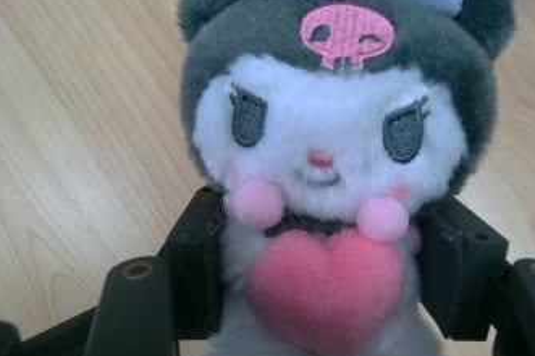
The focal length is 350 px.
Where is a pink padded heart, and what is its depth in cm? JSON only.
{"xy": [324, 287], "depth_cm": 6.8}
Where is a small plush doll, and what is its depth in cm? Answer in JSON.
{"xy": [338, 101], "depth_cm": 6.8}
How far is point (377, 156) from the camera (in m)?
0.07
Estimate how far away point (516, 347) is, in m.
0.06
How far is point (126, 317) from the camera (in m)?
0.06
